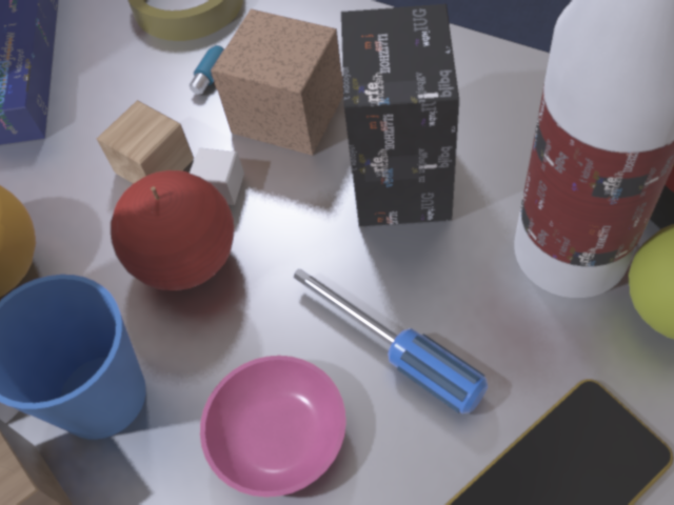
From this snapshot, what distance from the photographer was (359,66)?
46.0 centimetres

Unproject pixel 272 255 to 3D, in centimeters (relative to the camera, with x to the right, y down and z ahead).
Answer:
(-4.4, 0.2, 54.4)

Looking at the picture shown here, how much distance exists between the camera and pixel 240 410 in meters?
0.482

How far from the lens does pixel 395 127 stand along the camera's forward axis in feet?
1.512

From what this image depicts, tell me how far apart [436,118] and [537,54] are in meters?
0.209

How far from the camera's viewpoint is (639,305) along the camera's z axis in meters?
0.465

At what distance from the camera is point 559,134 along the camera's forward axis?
395 millimetres

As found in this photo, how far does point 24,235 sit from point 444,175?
0.886 feet

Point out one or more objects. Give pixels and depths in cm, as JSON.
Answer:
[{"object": "plug", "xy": [204, 68], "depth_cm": 61.9}, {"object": "bowl", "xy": [273, 426], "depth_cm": 47.6}, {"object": "screwdriver", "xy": [414, 355], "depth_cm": 46.9}, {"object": "box", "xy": [400, 113], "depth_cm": 45.0}]

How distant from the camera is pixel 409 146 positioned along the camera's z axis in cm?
47.6

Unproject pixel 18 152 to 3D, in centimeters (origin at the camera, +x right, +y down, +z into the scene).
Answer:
(-24.0, -7.6, 61.2)

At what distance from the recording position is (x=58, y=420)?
0.435 meters

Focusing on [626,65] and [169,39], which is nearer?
[626,65]

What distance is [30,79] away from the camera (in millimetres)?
603

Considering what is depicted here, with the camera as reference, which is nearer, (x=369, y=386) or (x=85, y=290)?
(x=85, y=290)

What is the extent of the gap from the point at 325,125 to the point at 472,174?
0.116 metres

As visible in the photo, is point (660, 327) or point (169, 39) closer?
point (660, 327)

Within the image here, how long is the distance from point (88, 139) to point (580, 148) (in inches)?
15.08
